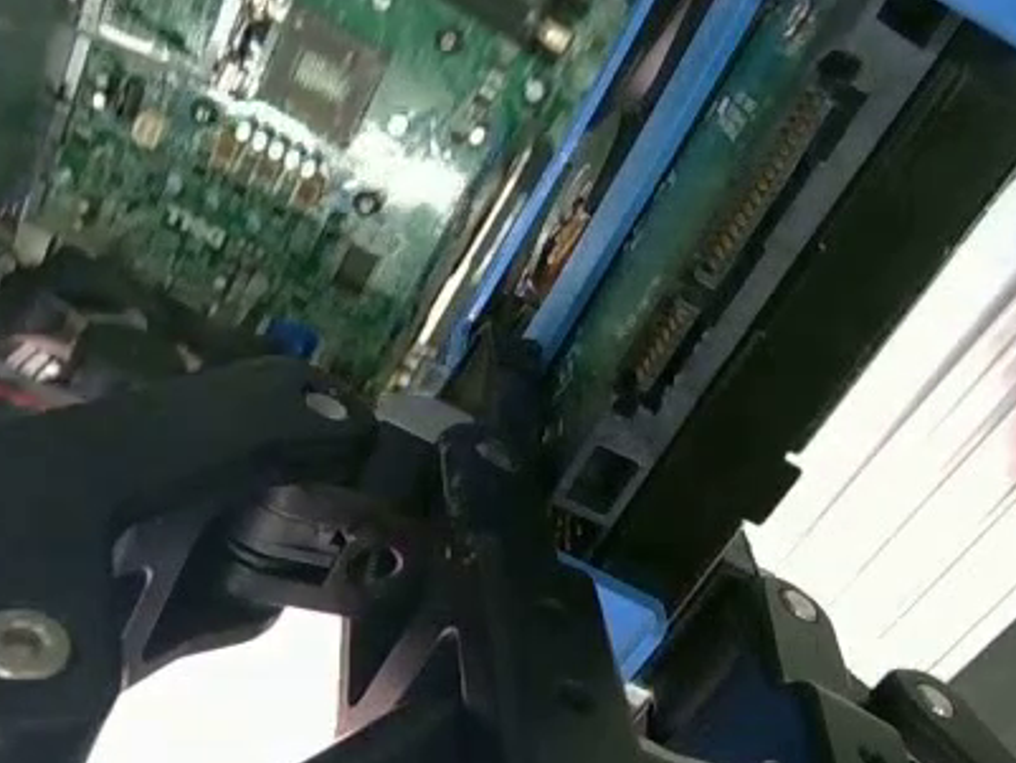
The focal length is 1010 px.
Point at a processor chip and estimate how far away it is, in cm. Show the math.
Location: (320, 77)
Edges: (274, 54), (369, 101)
Apparent span = √((369 − 274)² + (101 − 54)²) = 106 px
Actual span ≈ 4.1 cm
Distance = focal length × actual span / apparent span = 1010 × 4.1 / 106 = 39.1 cm
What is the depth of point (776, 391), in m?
0.112
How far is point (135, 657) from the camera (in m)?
0.092
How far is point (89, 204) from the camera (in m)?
0.432
